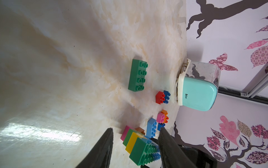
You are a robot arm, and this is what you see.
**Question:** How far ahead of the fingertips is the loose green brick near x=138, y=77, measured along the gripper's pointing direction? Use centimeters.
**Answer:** About 11.6 centimeters along the axis.

